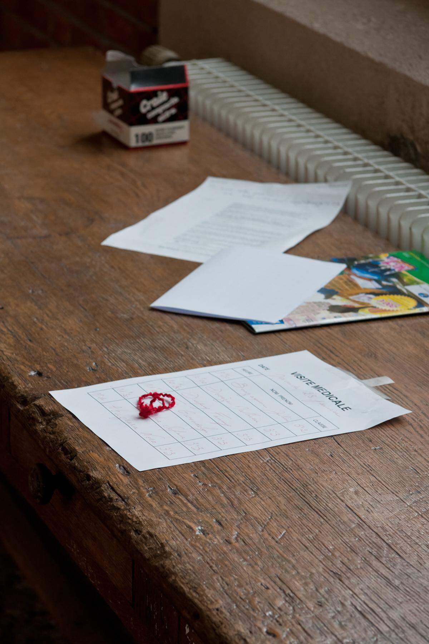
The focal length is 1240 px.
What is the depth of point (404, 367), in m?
1.050
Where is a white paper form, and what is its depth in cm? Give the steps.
Position in the image: (227, 410)
Edge pixels: (81, 420), (408, 410)
Size in pixels = sqrt((408 - 81)**2 + (420 - 410)**2) = 327 px
Physical size ~ 25.5 cm
Depth = focal length * physical size / size in pixels = 1240 * 25.5 / 327 = 96.7 cm
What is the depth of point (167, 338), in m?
1.075
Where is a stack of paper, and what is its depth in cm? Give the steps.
Position in the image: (234, 218)
Edge pixels: (103, 243), (344, 200)
Size in pixels = sqrt((344 - 103)**2 + (243 - 200)**2) = 245 px
Physical size ~ 26.2 cm
Depth = focal length * physical size / size in pixels = 1240 * 26.2 / 245 = 132.6 cm
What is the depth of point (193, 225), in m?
1.309
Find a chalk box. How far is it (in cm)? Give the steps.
Position in the image: (144, 102)
Edge pixels: (105, 67), (187, 140)
Size in pixels = sqrt((187 - 105)**2 + (140 - 67)**2) = 110 px
Physical size ~ 13.4 cm
Depth = focal length * physical size / size in pixels = 1240 * 13.4 / 110 = 151.1 cm
